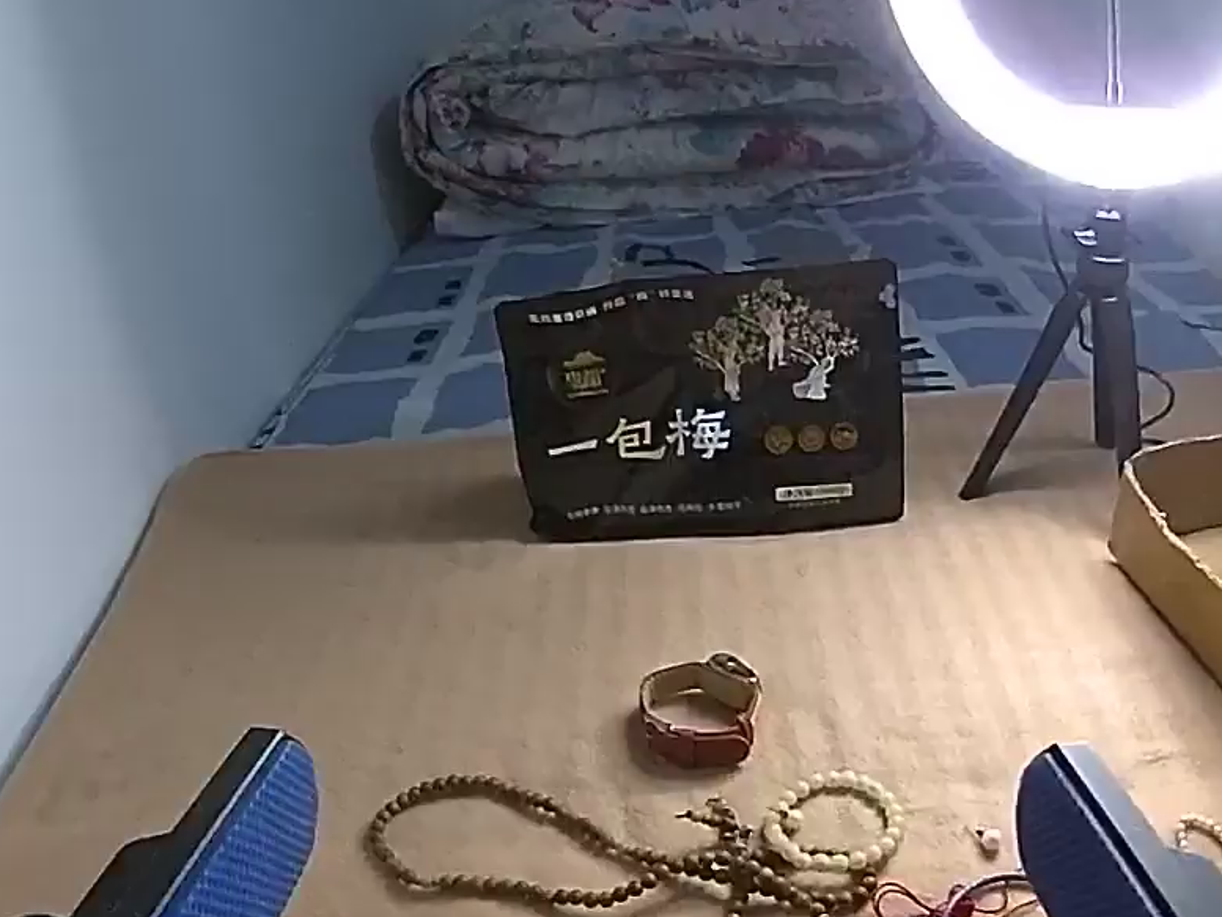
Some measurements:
How long is the black snack bag in reality, in centimetres? Tell me briefly.
around 23.6 cm
the red-strap watch broader than 4 cm
Yes or no?
Yes.
Let me know whether the black snack bag exceeds 30 cm in width. Yes or no?
No.
what depth is the red-strap watch at
I need it in centimetres. Tell me briefly.
Around 47.2 cm.
